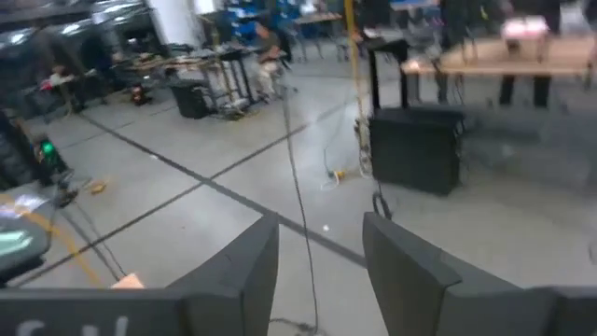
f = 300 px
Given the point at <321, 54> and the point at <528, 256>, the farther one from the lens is the point at <321, 54>.
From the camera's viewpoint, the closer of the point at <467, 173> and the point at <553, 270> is the point at <553, 270>.
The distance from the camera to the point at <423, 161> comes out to 2.1 m.
